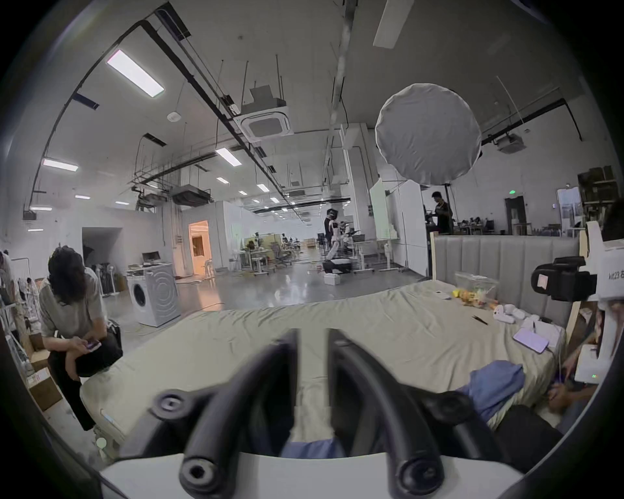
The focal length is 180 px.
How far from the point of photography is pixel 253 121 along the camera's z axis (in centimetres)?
281.3

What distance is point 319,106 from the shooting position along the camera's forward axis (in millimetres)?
4747

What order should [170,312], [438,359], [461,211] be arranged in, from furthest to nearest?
1. [461,211]
2. [170,312]
3. [438,359]

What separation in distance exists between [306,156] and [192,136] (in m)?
4.950

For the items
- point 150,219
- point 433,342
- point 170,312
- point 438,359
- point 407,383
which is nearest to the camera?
point 407,383

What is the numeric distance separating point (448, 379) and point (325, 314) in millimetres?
750

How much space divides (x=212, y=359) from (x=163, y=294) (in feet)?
7.283

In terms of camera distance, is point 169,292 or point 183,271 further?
point 183,271

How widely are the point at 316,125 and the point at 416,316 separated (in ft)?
22.872

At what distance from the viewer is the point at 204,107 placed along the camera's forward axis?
3689mm

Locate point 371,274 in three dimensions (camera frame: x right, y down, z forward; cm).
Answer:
(130.6, 51.9, 390.6)

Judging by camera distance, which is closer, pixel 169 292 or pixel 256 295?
pixel 169 292

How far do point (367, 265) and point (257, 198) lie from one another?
18.977ft

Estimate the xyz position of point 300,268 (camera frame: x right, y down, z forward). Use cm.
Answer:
(-37.4, 59.7, 594.8)

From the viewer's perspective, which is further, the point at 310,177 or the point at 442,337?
the point at 310,177

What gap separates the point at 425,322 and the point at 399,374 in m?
0.376

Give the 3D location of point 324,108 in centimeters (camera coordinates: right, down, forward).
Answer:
(40.5, -460.3, 486.7)

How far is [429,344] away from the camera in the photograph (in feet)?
1.831

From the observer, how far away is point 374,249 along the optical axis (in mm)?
5823

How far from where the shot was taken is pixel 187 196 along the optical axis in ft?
19.154

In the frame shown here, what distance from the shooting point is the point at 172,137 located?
444.7cm

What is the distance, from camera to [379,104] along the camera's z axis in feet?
14.657

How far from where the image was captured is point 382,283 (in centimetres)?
307.4
